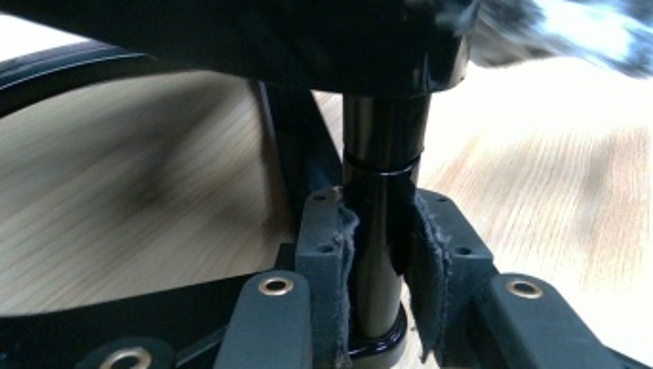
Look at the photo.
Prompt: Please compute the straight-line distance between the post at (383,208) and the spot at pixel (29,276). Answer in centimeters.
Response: Approximately 14.4 cm.

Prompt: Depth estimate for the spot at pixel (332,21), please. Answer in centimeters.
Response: Somewhere near 6.2 cm.

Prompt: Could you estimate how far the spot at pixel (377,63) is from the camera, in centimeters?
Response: Around 6.6 cm.

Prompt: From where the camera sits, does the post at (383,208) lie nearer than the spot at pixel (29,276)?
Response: Yes.

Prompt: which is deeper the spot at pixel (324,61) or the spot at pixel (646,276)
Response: The spot at pixel (646,276) is the farther one.

